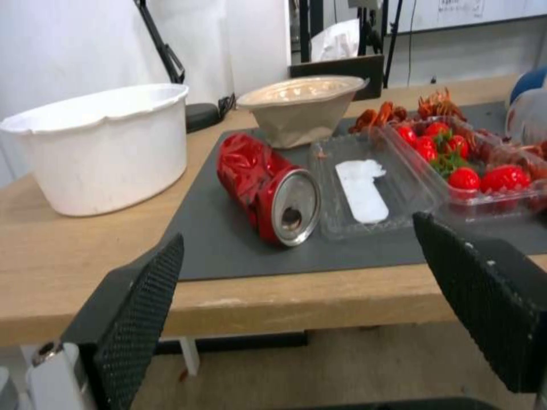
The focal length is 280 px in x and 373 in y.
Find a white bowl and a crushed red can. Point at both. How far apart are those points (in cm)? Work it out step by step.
White bowl: pixel (103, 151), depth ≈ 31.8 cm
Crushed red can: pixel (276, 191), depth ≈ 23.3 cm
Difference across the image ≈ 20.2 cm
Depth difference = 31.8 − 23.3 = 8.5 cm
Total distance = √(difference across the image² + depth difference²) = √(20.2² + 8.5²) = 21.9 cm
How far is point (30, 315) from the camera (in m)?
0.23
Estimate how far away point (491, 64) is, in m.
2.61
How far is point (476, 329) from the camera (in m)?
0.08
